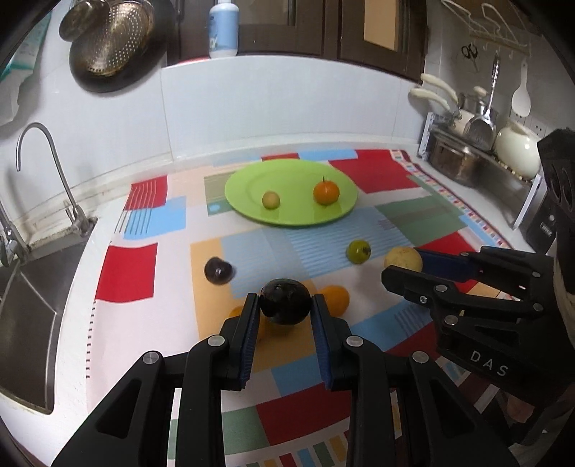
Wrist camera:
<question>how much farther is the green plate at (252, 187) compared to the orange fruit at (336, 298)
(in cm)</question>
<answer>~17.9 centimeters.</answer>
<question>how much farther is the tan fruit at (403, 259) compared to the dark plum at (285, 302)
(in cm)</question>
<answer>~3.2 centimeters.</answer>
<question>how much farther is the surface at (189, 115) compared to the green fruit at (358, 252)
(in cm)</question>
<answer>~11.2 centimeters.</answer>
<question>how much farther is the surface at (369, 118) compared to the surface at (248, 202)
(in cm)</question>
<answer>~15.9 centimeters.</answer>
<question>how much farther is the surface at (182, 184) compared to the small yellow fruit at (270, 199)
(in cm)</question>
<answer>~7.3 centimeters.</answer>
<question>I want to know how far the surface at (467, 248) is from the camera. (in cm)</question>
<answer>~28.0 centimeters.</answer>
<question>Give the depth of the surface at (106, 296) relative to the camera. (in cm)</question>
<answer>~19.2 centimeters.</answer>
